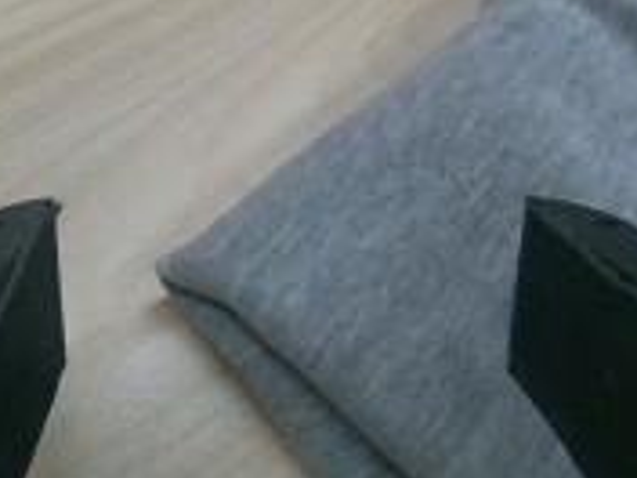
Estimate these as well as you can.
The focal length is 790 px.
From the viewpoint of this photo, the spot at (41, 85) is 14.2 cm away.
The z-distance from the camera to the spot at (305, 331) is 12.1 cm.
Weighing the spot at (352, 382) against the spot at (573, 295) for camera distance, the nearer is the spot at (573, 295).
